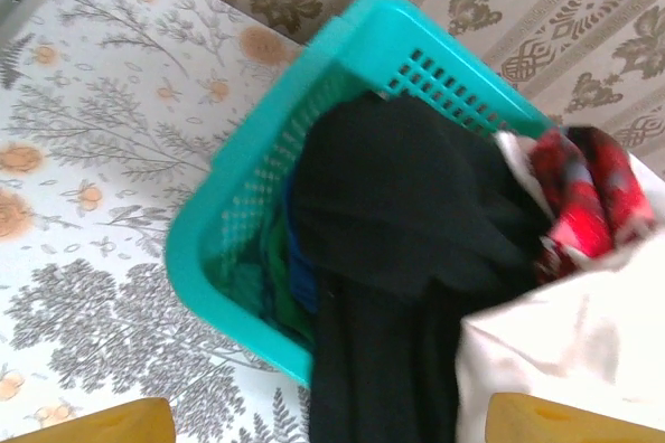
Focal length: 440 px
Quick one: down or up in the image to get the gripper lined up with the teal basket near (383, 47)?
up

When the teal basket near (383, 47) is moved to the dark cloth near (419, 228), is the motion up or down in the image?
down

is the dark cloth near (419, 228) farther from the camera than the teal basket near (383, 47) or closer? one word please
closer

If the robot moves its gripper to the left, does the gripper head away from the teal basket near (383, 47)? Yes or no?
yes

